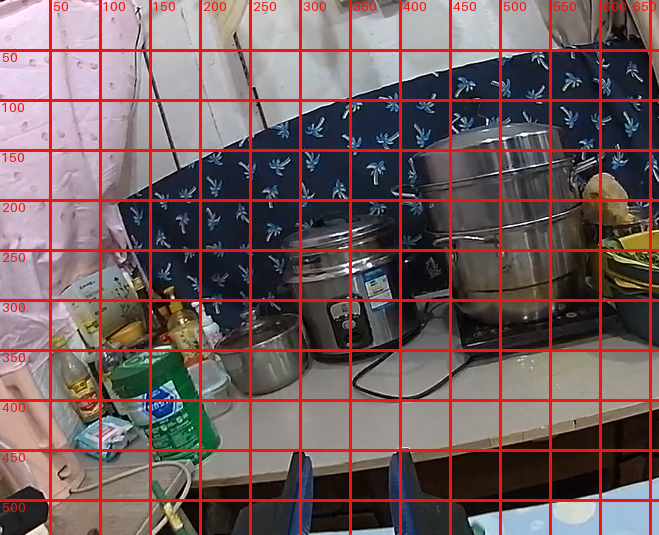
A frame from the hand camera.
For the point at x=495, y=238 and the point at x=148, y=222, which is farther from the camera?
The point at x=148, y=222
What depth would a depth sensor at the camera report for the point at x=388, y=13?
~107.2 cm
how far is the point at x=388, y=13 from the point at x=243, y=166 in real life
~56.5 cm
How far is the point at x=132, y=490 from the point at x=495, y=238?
~69.0 cm
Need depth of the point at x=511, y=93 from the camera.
~95.4 cm
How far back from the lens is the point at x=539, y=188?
~65.4 cm
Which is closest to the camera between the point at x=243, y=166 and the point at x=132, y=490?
The point at x=132, y=490
